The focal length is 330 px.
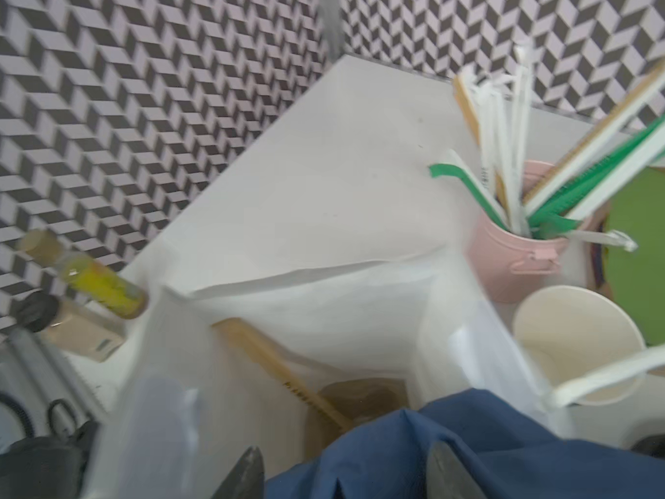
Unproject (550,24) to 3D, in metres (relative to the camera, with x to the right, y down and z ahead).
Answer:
(0.293, -0.282, 0.476)

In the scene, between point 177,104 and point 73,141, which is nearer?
point 73,141

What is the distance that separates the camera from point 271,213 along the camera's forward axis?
20.35 inches

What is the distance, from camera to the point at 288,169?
1.855 ft

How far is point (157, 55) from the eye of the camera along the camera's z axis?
1.661 feet

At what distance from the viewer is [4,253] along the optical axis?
42.9 centimetres

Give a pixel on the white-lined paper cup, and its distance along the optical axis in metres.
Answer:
(577, 343), 0.289 metres

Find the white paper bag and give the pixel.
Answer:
(319, 297)

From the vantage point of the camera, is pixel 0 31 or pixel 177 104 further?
pixel 177 104

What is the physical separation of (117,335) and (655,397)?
1.936 feet

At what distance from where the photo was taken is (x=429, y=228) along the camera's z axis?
1.494 ft

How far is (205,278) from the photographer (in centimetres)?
47.0

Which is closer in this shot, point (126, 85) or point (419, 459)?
point (419, 459)

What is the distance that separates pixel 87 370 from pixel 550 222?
566 millimetres

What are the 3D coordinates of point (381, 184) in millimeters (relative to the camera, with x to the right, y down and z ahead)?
(75, -89, 511)

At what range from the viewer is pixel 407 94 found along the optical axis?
0.63 metres

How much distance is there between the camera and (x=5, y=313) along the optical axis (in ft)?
1.48

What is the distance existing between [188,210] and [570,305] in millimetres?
530

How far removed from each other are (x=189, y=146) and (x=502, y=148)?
516mm
